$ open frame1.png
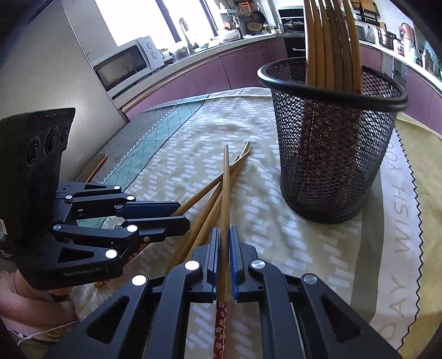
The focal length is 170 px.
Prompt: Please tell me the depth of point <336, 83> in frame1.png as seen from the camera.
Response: The z-distance from the camera to point <336, 83> in frame1.png is 7.5 cm.

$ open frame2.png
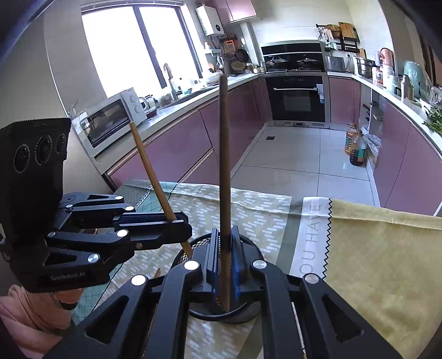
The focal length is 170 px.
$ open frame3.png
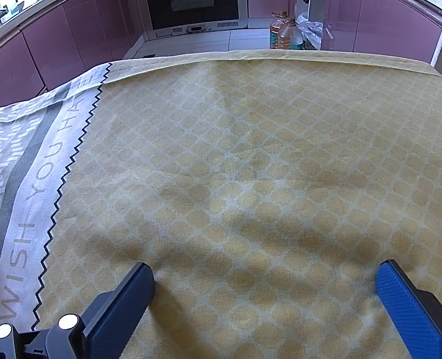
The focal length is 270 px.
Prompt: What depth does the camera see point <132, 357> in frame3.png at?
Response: Judging by eye, point <132, 357> in frame3.png is 8.9 cm from the camera.

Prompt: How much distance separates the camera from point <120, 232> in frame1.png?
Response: Point <120, 232> in frame1.png has a depth from the camera of 9.5 cm.

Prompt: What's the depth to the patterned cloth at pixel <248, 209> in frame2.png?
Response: The patterned cloth at pixel <248, 209> in frame2.png sits 30.2 cm from the camera.

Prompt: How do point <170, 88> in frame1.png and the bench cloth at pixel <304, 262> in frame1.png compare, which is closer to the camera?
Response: Between point <170, 88> in frame1.png and the bench cloth at pixel <304, 262> in frame1.png, the one that comes first in depth is the bench cloth at pixel <304, 262> in frame1.png.

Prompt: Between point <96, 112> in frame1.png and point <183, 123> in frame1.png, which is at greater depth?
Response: Checking point <96, 112> in frame1.png against point <183, 123> in frame1.png, the farther from the camera turns out to be point <96, 112> in frame1.png.

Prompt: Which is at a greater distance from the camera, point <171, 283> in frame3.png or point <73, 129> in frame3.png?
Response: Of point <171, 283> in frame3.png and point <73, 129> in frame3.png, the one with the larger depth is point <73, 129> in frame3.png.

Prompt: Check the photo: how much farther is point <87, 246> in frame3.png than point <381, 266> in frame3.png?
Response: The front-to-back separation from point <381, 266> in frame3.png back to point <87, 246> in frame3.png is 3.6 cm.

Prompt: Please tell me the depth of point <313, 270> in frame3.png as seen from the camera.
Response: From the lens, point <313, 270> in frame3.png is about 10.3 cm away.

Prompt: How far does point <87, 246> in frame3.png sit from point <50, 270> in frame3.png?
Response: The straight-line distance between point <50, 270> in frame3.png and point <87, 246> in frame3.png is 2.9 cm.

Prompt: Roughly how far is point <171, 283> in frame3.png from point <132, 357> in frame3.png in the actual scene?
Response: In the real scene, point <171, 283> in frame3.png and point <132, 357> in frame3.png are separated by 3.8 cm, point to point.

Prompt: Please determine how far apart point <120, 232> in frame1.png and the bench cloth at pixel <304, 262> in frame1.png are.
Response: Straight-line distance, point <120, 232> in frame1.png to the bench cloth at pixel <304, 262> in frame1.png: 12.3 cm.

